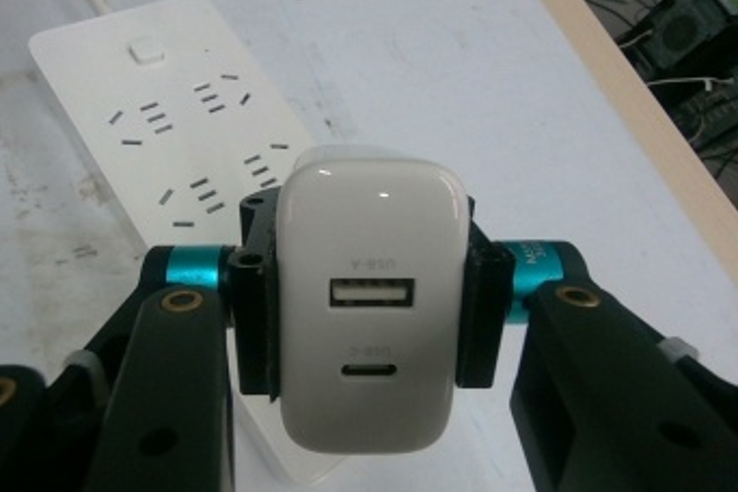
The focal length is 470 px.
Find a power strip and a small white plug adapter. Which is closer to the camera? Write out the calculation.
Power strip: pixel (193, 132), depth ≈ 19.8 cm
Small white plug adapter: pixel (374, 214), depth ≈ 7.6 cm
Depths: 7.6 < 19.8
Closer to the camera: small white plug adapter
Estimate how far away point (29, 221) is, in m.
0.197
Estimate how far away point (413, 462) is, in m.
0.194
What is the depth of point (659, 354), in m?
0.061
